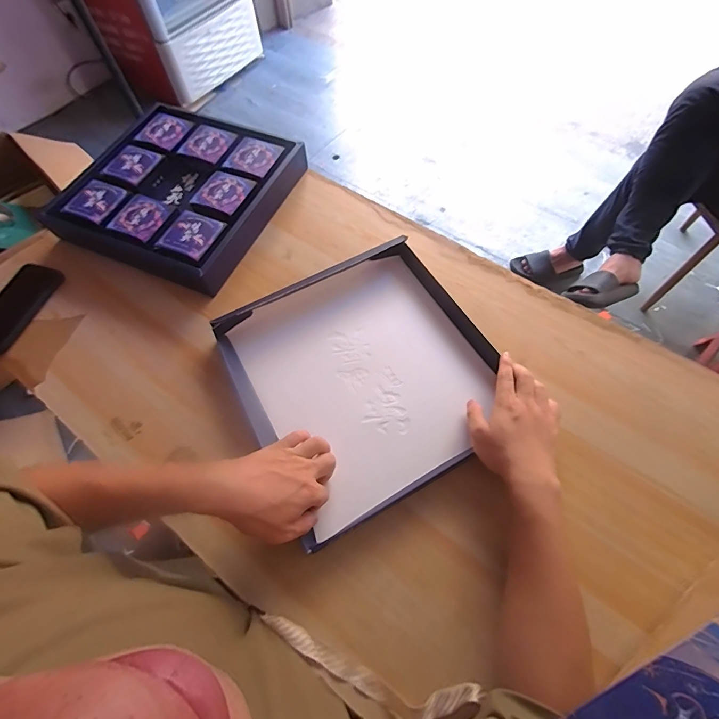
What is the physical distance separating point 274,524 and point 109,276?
54.1 cm

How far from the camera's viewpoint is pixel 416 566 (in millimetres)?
474

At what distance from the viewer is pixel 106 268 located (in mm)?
694

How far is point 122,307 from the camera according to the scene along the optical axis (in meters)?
0.66

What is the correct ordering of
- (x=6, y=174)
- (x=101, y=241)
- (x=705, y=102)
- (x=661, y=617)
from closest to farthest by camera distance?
(x=661, y=617) < (x=101, y=241) < (x=705, y=102) < (x=6, y=174)

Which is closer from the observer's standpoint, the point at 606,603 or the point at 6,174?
the point at 606,603

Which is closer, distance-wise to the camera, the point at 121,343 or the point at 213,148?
the point at 121,343

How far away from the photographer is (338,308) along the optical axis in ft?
2.10

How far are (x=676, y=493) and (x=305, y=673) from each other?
0.48 metres

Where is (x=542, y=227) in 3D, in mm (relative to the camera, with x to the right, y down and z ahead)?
(862, -621, 1873)

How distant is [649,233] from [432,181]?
1181 millimetres

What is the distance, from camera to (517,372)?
53.1cm

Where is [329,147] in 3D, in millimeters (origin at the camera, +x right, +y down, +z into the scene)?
(-156, -1121, 2101)

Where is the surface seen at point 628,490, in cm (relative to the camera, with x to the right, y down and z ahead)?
(34.2, 16.7, 50.5)

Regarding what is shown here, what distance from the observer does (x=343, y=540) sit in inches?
19.15

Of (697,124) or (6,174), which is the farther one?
(6,174)

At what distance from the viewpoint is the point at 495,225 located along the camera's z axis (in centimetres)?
187.8

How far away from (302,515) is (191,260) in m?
0.43

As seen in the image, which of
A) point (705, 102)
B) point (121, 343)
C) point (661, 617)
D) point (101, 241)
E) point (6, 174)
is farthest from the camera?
point (6, 174)

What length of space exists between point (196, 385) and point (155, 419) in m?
0.07

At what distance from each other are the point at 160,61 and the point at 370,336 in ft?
8.25

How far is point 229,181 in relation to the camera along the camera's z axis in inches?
27.88

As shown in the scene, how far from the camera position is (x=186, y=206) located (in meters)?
0.70
